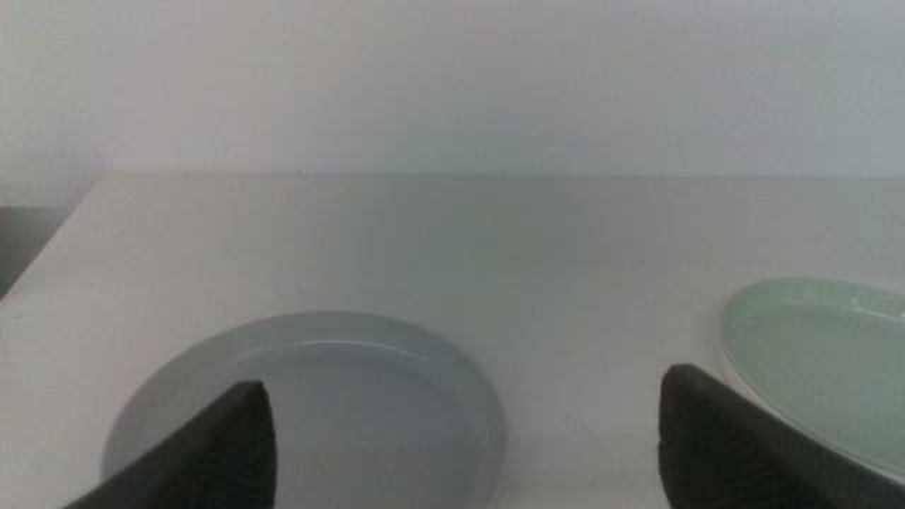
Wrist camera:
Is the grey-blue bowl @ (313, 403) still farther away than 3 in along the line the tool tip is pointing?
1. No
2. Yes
2.
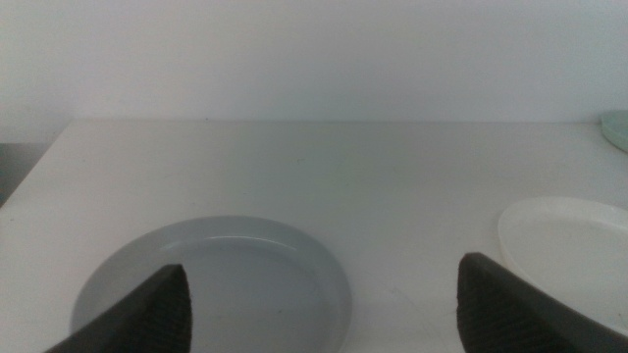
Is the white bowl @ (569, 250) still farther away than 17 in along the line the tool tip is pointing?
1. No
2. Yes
1.
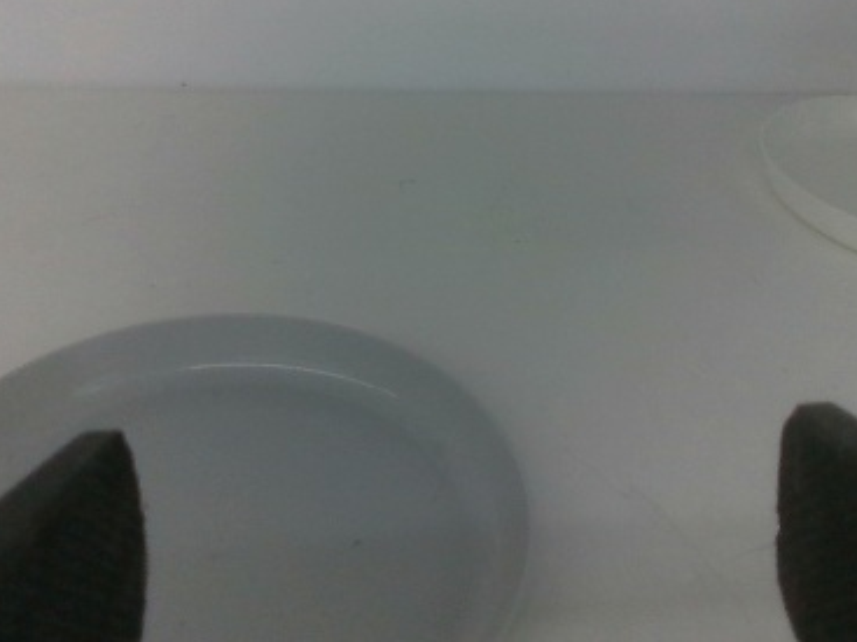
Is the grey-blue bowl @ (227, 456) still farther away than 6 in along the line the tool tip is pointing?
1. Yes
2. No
1.
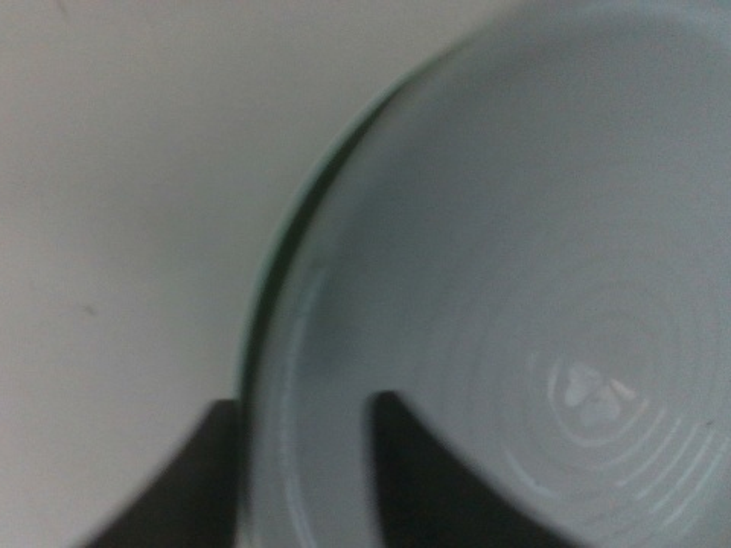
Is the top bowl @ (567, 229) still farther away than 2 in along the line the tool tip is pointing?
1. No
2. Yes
2.
